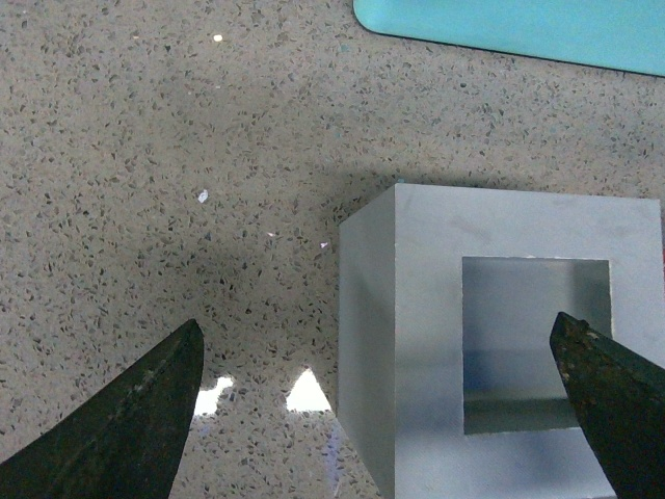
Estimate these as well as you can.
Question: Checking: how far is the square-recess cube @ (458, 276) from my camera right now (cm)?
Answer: around 11.3 centimeters

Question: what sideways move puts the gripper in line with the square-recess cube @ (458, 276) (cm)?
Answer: right: 2.4 centimeters

